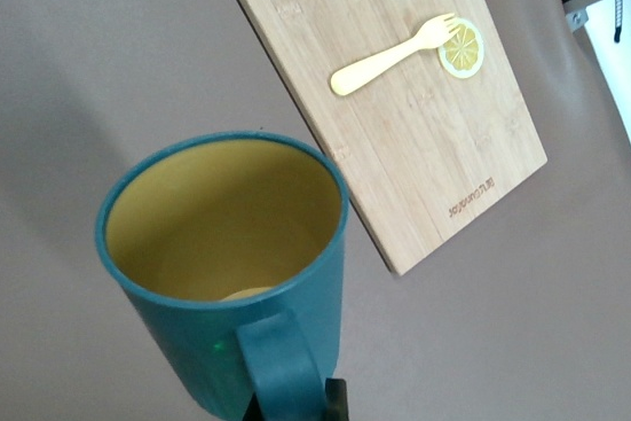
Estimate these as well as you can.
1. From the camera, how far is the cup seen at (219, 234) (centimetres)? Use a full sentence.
The cup seen at (219, 234) has a depth from the camera of 18.6 cm.
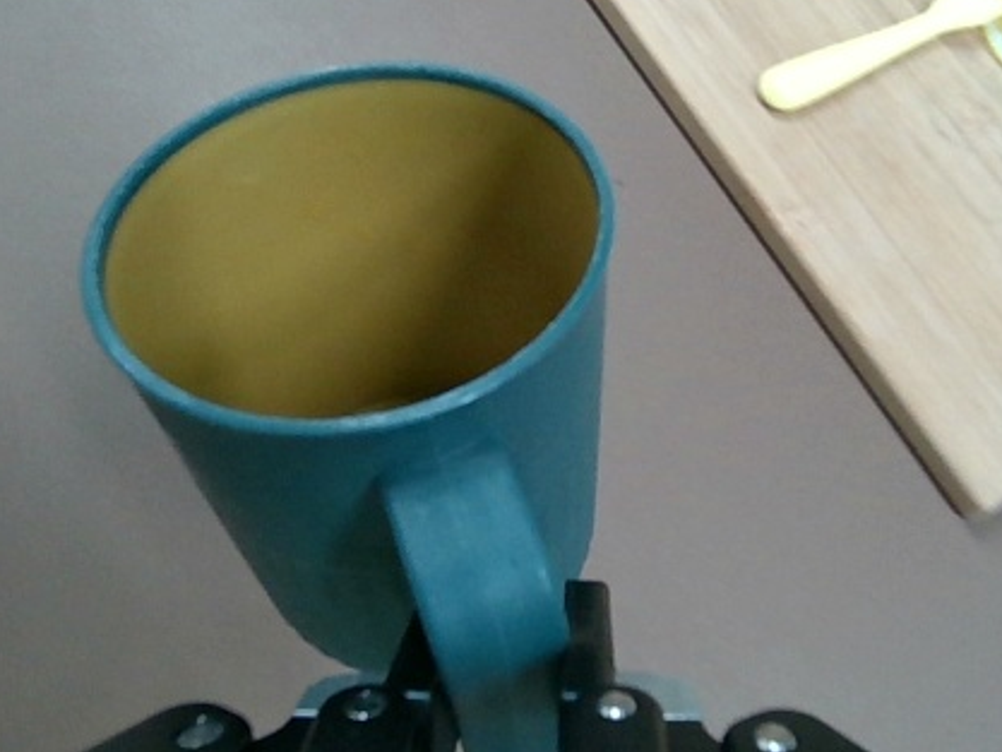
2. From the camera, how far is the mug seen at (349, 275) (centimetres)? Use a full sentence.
The mug seen at (349, 275) has a depth from the camera of 18.9 cm.
